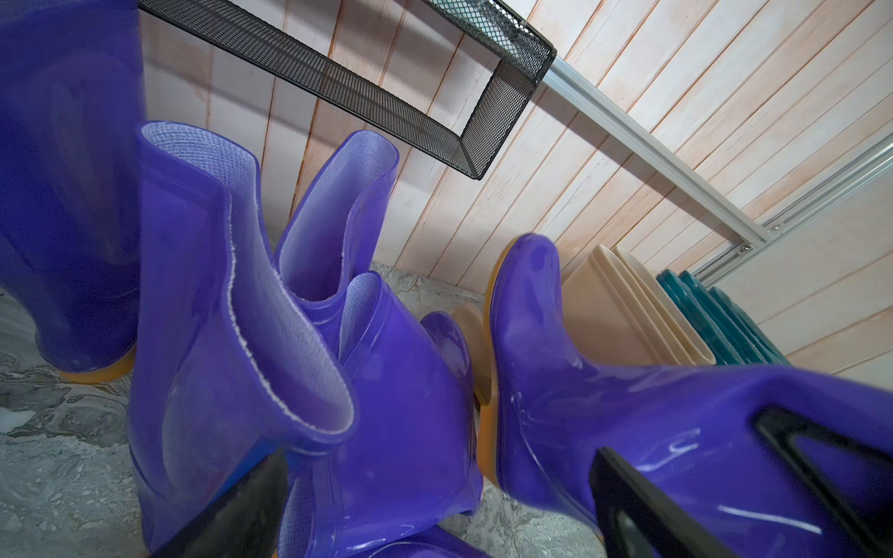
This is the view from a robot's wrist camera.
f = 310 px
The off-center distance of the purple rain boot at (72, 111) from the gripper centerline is 202 millimeters to the left.
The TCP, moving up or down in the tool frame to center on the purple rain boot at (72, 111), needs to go 91 millimeters up.
